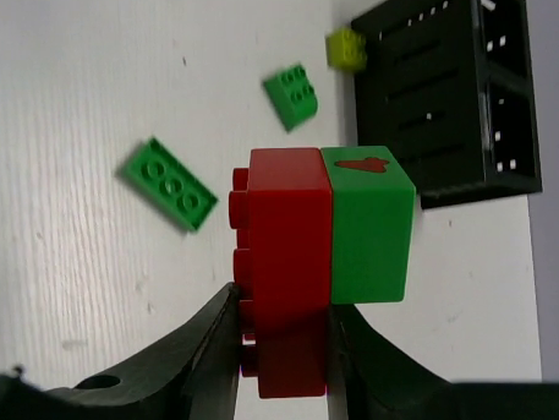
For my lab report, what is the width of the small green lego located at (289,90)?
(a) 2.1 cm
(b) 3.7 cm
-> (b) 3.7 cm
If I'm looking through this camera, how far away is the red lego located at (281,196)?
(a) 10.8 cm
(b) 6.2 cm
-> (a) 10.8 cm
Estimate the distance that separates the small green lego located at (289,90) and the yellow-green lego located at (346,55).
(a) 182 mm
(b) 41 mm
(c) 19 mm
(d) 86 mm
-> (d) 86 mm
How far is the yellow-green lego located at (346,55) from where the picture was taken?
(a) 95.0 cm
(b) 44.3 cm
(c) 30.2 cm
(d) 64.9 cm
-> (b) 44.3 cm
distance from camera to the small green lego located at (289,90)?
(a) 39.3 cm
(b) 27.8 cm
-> (a) 39.3 cm
